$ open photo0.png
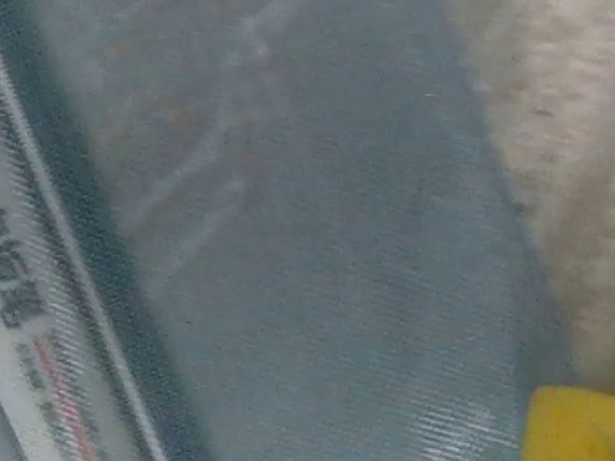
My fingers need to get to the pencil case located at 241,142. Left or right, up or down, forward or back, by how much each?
About 0.1 cm to the right, 3.0 cm up and 2.6 cm forward.
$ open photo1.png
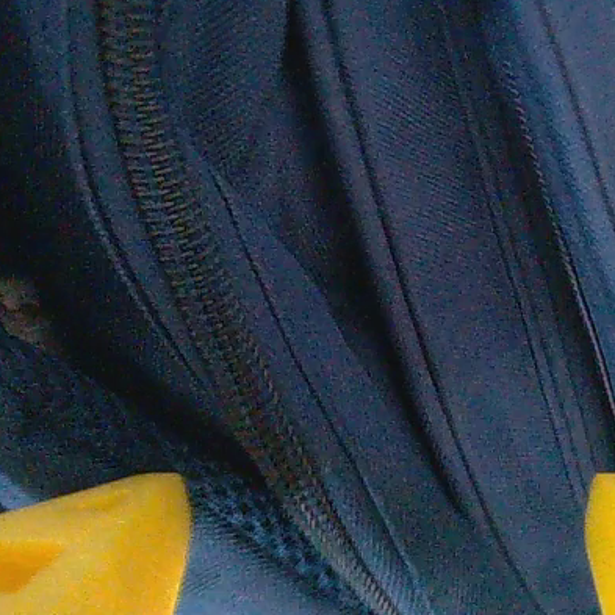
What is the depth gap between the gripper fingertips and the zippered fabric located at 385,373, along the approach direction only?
Approx. 2.7 cm.
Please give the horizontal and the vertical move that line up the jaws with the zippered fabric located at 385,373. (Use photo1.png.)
0.1 cm to the right and 0.5 cm up.
